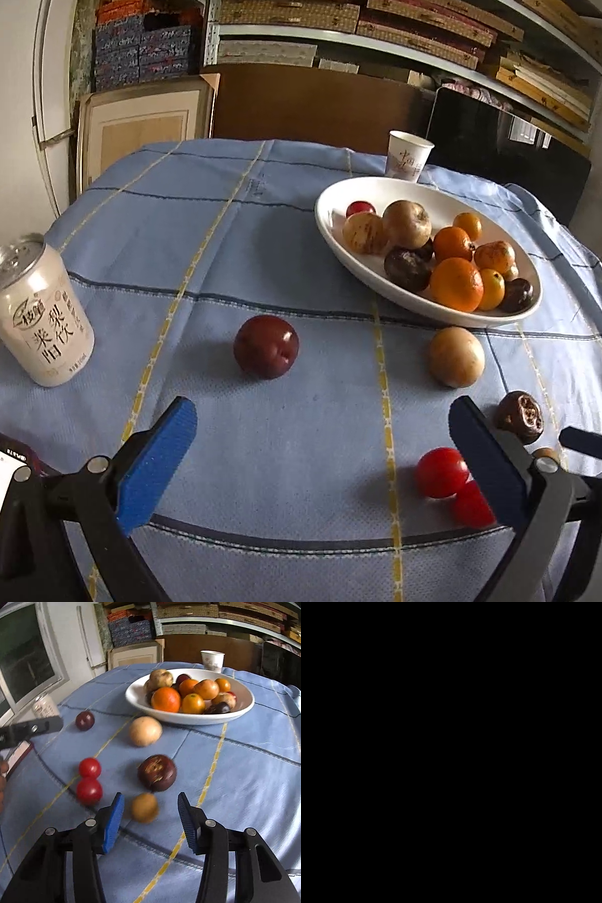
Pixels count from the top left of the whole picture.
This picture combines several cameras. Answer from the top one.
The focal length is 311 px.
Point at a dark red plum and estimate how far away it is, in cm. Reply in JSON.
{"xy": [265, 347], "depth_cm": 17.7}
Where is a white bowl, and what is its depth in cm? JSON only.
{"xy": [326, 219], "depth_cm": 28.5}
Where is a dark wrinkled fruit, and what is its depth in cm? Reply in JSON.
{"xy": [520, 417], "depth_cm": 17.5}
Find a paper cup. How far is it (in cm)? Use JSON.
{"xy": [408, 154], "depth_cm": 41.3}
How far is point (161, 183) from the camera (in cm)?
36.0
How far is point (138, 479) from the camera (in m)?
0.06
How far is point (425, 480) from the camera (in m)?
0.14
